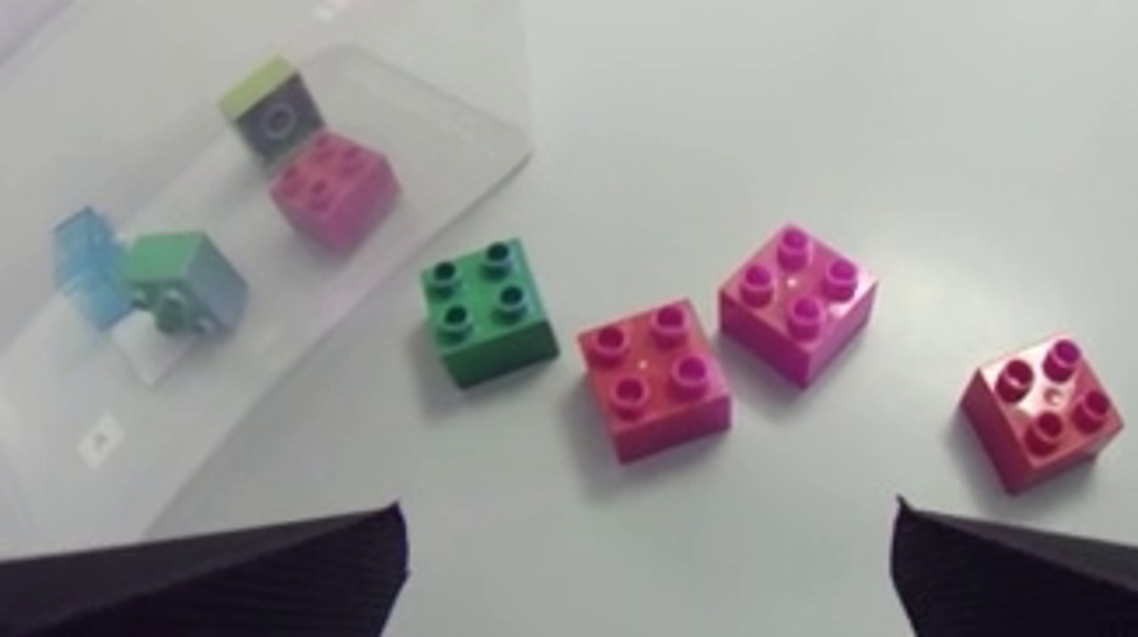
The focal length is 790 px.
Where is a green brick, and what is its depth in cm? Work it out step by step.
Position in the image: (488, 316)
Edge pixels: (464, 252), (504, 371)
Size in the image = sqrt((504 - 464)^2 + (371 - 252)^2) = 126 px
Real size: about 3.7 cm
Depth = focal length * real size / size in the image = 790 * 3.7 / 126 = 23.2 cm
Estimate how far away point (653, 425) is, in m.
0.195
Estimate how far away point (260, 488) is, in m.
0.213
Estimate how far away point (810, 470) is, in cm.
20.2
